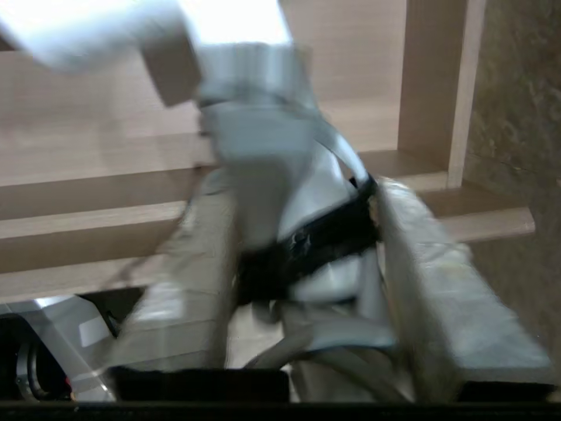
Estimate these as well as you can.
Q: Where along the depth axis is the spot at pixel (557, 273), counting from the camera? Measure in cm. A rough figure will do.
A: Around 41 cm.
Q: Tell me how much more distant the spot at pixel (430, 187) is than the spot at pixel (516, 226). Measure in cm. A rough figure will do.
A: Around 6 cm.
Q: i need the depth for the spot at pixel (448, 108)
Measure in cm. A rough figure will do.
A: Around 38 cm.
